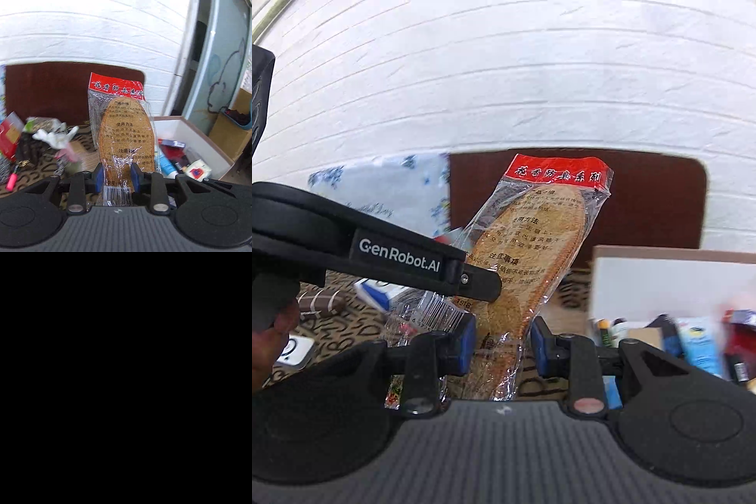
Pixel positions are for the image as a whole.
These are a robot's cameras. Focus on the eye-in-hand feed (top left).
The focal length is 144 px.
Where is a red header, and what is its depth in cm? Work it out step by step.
Location: (116, 86)
Endpoints: (89, 81), (143, 91)
Apparent size = √((143 - 89)² + (91 - 81)²) = 55 px
Real size ≈ 8.5 cm
Depth = focal length × real size / apparent size = 144 × 8.5 / 55 = 22.3 cm
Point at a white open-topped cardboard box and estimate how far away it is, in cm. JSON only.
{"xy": [195, 132], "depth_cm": 43.8}
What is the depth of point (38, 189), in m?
0.076
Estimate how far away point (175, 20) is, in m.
0.459
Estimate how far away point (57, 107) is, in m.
0.442
